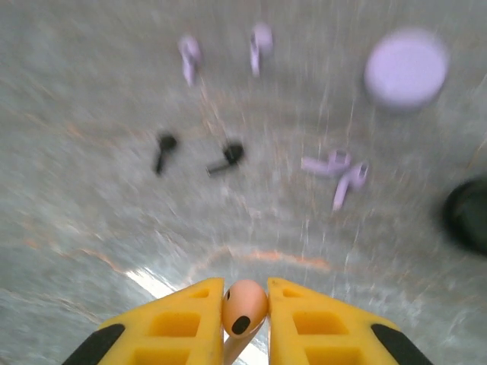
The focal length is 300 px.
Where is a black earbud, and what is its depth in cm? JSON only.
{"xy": [233, 153], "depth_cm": 21.8}
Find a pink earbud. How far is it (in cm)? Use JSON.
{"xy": [188, 46], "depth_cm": 23.6}
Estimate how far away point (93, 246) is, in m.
0.236
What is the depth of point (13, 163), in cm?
26.4
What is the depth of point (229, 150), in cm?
21.9
